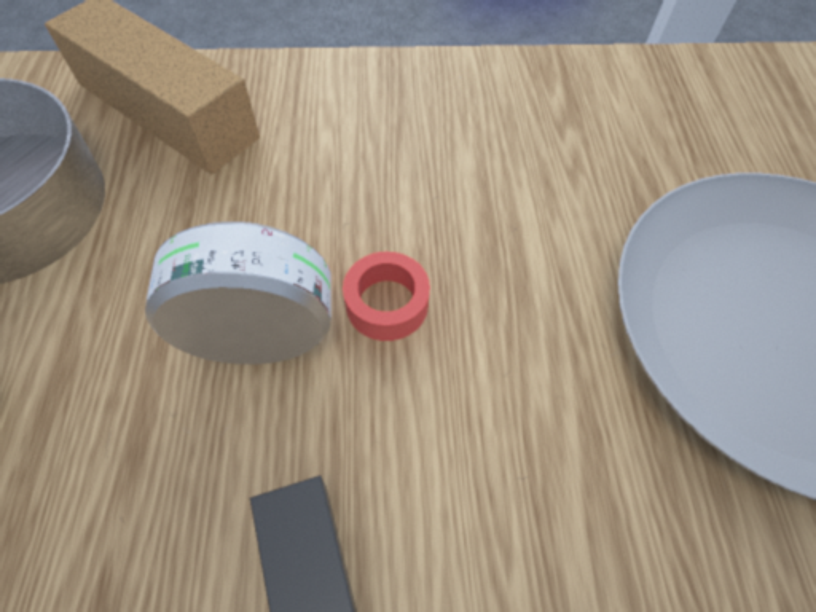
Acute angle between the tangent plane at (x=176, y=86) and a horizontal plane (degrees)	0°
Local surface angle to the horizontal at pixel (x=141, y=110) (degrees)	90°
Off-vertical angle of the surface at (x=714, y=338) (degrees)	90°
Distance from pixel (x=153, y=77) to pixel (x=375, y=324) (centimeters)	21.3 cm
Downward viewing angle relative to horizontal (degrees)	60°
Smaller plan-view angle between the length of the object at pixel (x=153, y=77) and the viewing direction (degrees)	54°
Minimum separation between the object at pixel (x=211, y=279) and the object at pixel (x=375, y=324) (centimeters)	1.0 cm
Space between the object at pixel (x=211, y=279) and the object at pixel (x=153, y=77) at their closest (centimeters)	10.7 cm
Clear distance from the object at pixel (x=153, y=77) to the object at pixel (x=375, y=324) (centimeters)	13.0 cm
